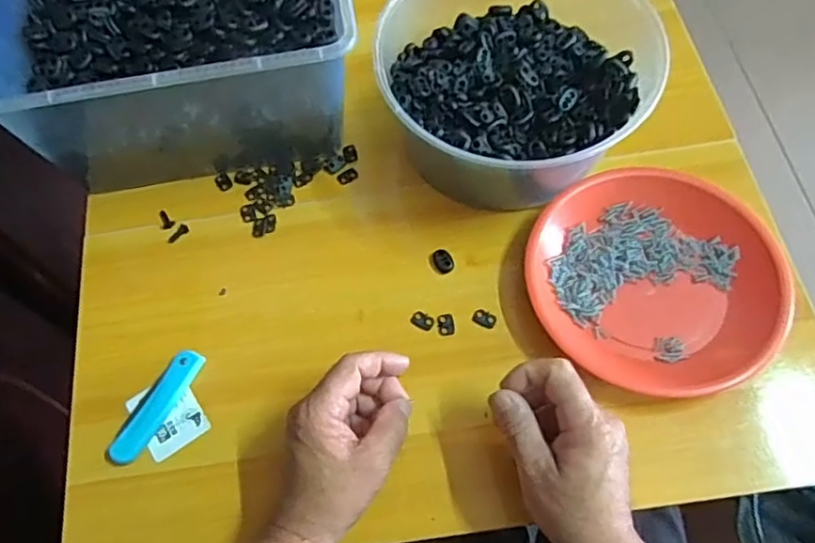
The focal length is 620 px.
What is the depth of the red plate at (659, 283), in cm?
49.3
